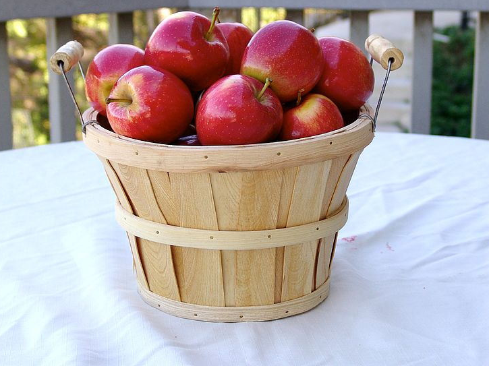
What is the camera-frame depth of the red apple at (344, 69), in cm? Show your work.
Opposite edges: (344, 39), (344, 111)
Physical span parallel to the image plane: about 8.8 cm
Span in pixels = 111 - 39 = 72 px
Focal length: about 660 px
Distance from the camera = focal length * physical span / span in pixels = 660 * 8.8 / 72 = 80.7 cm
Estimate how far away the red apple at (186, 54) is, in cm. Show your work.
Opposite edges: (144, 49), (229, 49)
Physical span parallel to the image plane: about 9.8 cm
Span in pixels = 229 - 144 = 85 px
Distance from the camera = focal length * physical span / span in pixels = 660 * 9.8 / 85 = 76.1 cm
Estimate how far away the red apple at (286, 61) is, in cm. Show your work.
Opposite edges: (252, 36), (318, 82)
Physical span parallel to the image plane: about 9.4 cm
Span in pixels = sqrt((318 - 252)^2 + (82 - 36)^2) = 80 px
Distance from the camera = focal length * physical span / span in pixels = 660 * 9.4 / 80 = 77.5 cm
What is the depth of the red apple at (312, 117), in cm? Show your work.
Opposite edges: (281, 132), (343, 118)
Physical span parallel to the image plane: about 7.2 cm
Span in pixels = sqrt((343 - 281)^2 + (132 - 118)^2) = 64 px
Distance from the camera = focal length * physical span / span in pixels = 660 * 7.2 / 64 = 74.2 cm
